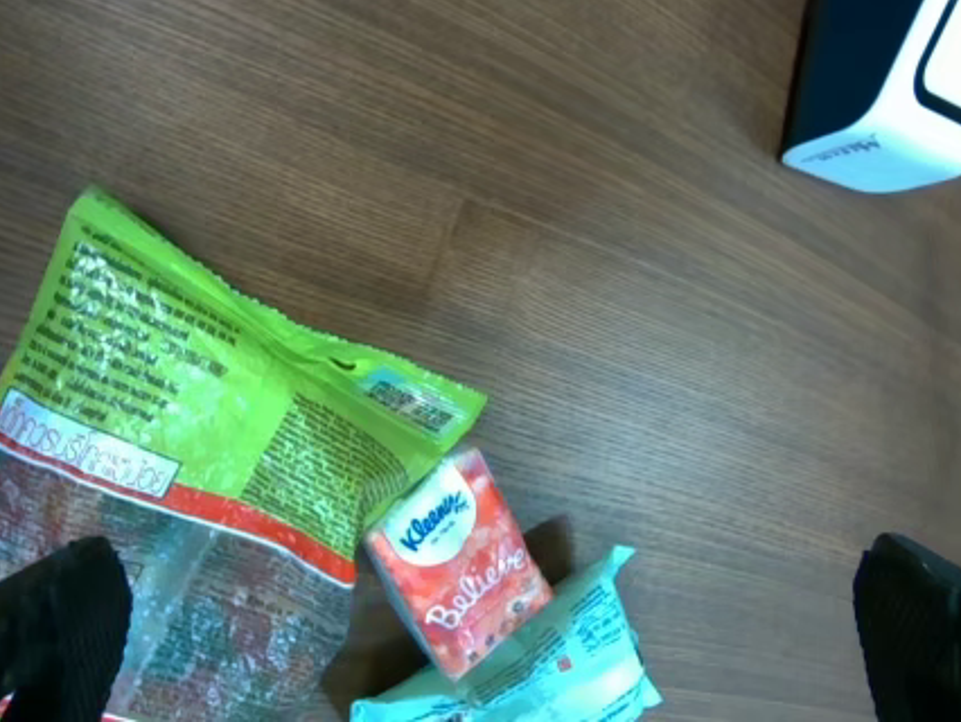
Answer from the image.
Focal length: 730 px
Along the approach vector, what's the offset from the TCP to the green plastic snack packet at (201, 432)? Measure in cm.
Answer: 10.2 cm
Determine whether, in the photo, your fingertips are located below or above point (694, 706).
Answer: above
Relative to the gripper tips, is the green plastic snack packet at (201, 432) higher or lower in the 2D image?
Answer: higher
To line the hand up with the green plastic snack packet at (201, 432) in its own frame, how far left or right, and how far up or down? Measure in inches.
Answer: 3.3 in left, 1.9 in down
